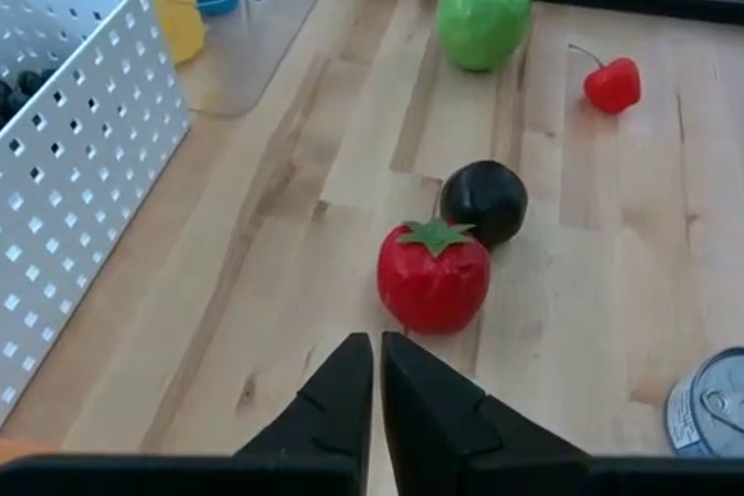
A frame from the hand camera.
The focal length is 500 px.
> How much distance separates the camera from the tuna can?
a: 148 mm
b: 253 mm
b
> Is the red tomato at 434,261 more than 90 mm wide, edge to edge?
a: Yes
b: No
b
> The tuna can at 743,403 is how far from the dark round fruit at 484,192?
a: 176 mm
b: 92 mm
c: 335 mm
a
> I'd like the distance from the camera to the dark round fruit at 484,192.
a: 314 mm
b: 193 mm
c: 119 mm
a
